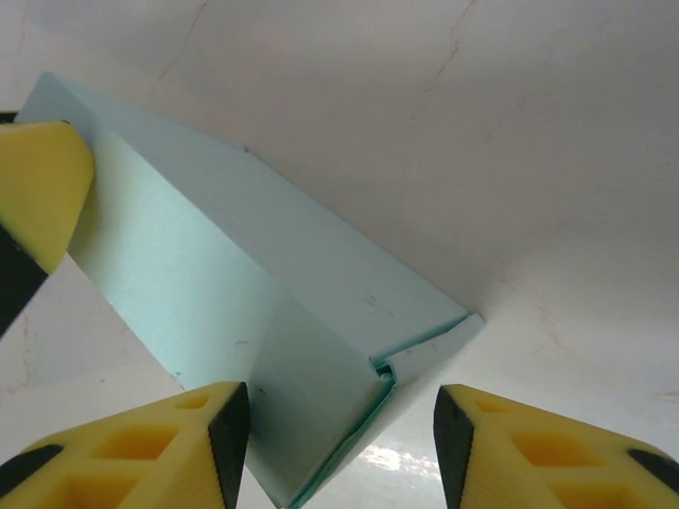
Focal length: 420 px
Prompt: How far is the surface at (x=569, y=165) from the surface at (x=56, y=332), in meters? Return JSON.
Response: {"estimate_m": 0.357}

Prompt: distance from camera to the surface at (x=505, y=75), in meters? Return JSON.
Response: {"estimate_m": 0.162}

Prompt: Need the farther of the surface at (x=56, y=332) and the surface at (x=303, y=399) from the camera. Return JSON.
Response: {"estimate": "surface at (x=56, y=332)"}

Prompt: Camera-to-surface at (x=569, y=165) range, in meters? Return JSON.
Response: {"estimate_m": 0.152}

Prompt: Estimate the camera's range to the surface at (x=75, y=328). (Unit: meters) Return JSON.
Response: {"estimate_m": 0.306}

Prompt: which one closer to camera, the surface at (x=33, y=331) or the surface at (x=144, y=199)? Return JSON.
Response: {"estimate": "surface at (x=144, y=199)"}

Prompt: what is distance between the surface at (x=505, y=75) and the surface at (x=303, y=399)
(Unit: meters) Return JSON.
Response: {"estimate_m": 0.145}

